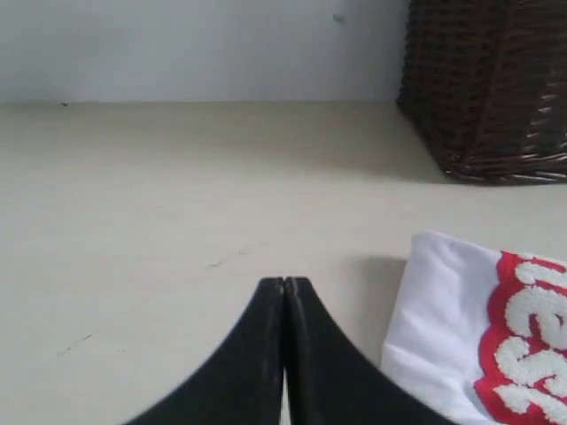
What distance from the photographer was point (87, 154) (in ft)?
1.74

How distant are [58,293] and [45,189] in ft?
0.53

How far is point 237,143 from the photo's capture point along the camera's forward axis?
1.840 feet

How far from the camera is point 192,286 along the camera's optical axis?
1.180 ft

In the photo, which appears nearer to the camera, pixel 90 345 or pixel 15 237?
pixel 90 345

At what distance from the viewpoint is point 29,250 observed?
0.39m

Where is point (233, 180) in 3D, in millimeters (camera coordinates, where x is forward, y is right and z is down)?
(491, -55, -14)

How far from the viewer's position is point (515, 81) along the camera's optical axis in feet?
1.40

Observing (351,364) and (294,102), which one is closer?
(351,364)

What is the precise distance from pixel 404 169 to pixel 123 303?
34.0 cm

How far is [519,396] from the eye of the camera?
0.825 feet

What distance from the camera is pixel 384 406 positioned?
6.3 centimetres

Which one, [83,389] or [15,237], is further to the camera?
[15,237]

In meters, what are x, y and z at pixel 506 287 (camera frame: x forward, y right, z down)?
(0.311, 0.159, 0.067)

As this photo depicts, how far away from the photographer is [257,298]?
0.10 m

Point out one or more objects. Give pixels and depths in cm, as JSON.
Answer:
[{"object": "T-shirt", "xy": [460, 328], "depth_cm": 30.2}, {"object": "basket", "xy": [488, 83], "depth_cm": 43.2}]

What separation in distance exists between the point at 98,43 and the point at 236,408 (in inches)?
25.09

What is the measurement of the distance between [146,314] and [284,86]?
426 millimetres
